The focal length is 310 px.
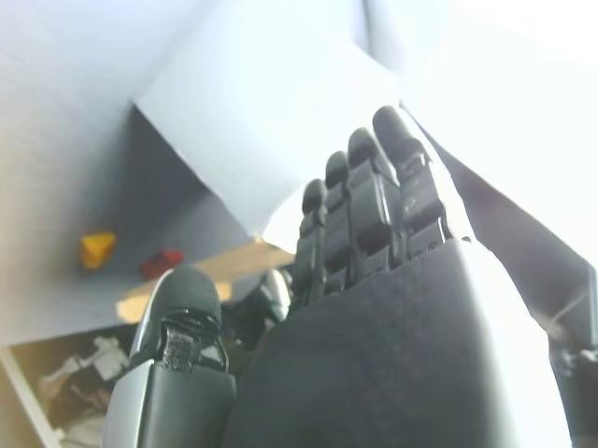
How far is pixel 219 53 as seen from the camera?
24.2 centimetres

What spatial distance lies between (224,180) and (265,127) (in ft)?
0.162

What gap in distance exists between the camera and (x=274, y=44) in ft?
0.761

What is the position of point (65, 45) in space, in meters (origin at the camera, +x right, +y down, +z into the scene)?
(-0.169, -0.129, 0.199)

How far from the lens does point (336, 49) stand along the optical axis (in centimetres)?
22.3

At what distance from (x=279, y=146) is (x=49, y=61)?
0.531ft

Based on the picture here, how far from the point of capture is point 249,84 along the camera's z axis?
23.2 centimetres

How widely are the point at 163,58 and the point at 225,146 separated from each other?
100mm

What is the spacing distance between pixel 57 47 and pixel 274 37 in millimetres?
145

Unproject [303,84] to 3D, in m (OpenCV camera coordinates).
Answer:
(-0.012, -0.112, 0.223)

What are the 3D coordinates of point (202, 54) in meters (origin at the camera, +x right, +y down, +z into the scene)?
(-0.094, -0.148, 0.246)

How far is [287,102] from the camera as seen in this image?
22.3 cm

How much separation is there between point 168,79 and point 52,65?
0.250ft

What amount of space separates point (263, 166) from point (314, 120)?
49 millimetres

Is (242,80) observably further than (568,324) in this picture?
No

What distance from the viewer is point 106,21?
0.206 metres

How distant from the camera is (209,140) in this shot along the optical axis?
23.6cm

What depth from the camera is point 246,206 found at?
0.221 metres

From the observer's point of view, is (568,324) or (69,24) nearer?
(69,24)

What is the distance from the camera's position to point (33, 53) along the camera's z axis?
0.623ft

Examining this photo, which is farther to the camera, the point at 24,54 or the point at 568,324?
the point at 568,324
